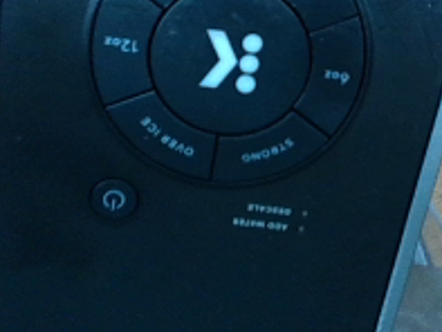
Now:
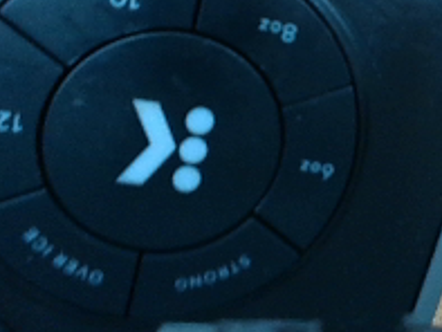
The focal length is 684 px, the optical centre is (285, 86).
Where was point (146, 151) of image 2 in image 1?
[217, 64]
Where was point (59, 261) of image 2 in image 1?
[165, 139]
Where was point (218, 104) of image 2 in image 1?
[265, 31]
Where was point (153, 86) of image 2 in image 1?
[220, 20]
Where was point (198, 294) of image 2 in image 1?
[258, 165]
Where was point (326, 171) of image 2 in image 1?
[343, 78]
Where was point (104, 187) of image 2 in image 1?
[191, 89]
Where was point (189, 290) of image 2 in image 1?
[252, 162]
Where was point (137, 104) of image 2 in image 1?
[210, 32]
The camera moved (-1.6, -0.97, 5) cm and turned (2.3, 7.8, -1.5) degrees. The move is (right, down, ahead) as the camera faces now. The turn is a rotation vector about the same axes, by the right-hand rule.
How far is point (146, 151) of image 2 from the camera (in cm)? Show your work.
In image 1: (217, 64)
Lens distortion: small
Without the rotation = (217, 64) rotated by (-2.3, -7.8, 1.5) degrees = (121, 88)
Parallax in y = 88 - 151 = -63 px
Pixels from centre = 88 - 86 = 2 px
Depth = (focal length * move down - pixels from centre * move ahead) / parallax = (684 * (-0.97) - 2 * 5) / (-63) = (-663.48 - 10) / (-63) = -673.48 / (-63) = 10.7 cm
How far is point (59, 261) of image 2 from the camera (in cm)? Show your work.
In image 1: (165, 139)
Lens distortion: small
Without the rotation = (165, 139) rotated by (-2.3, -7.8, 1.5) degrees = (64, 165)
Parallax in y = 165 - 261 = -96 px
Pixels from centre = 165 - 86 = 79 px
Depth = (focal length * move down - pixels from centre * move ahead) / parallax = (684 * (-0.97) - 79 * 5) / (-96) = (-663.48 - 395) / (-96) = -1058.48 / (-96) = 11.0 cm
